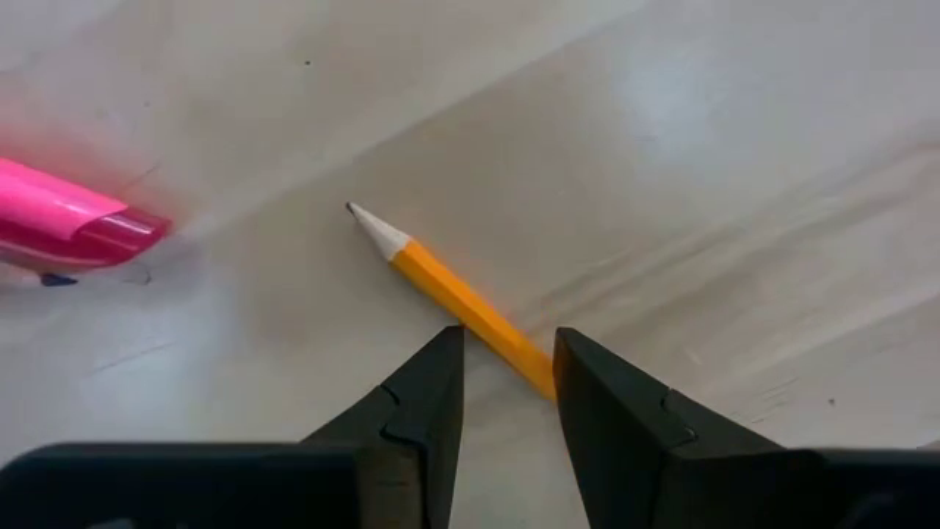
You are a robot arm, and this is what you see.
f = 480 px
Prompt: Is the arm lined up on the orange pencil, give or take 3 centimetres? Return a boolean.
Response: True

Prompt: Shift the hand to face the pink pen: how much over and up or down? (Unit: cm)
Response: 8.9 centimetres to the left / 3.3 centimetres up

